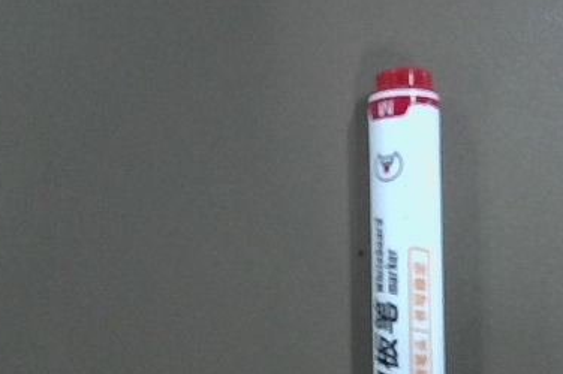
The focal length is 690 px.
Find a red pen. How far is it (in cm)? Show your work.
Position in the image: (408, 329)
Edge pixels: (374, 319), (444, 318)
Size in the image = sqrt((444 - 374)^2 + (319 - 318)^2) = 70 px
True size: about 1.4 cm
Depth = focal length * true size / size in the image = 690 * 1.4 / 70 = 13.8 cm
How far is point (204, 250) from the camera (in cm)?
15.9
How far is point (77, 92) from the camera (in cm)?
16.1
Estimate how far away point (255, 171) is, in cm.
16.0
